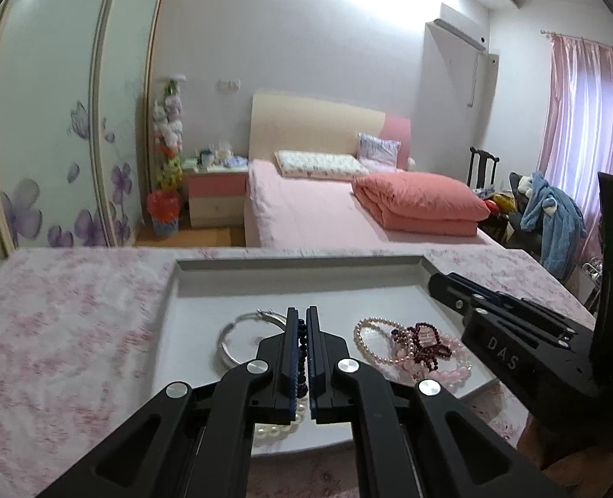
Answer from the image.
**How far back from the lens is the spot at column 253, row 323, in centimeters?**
Its depth is about 25.1 centimeters.

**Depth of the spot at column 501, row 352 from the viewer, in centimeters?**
Roughly 7.6 centimeters.

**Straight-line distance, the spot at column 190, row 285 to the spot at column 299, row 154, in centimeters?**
It's about 192.8 centimeters.

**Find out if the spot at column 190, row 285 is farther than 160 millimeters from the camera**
Yes

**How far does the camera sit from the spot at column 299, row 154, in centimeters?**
It's about 202.1 centimeters away.

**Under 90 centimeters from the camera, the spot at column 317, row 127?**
No

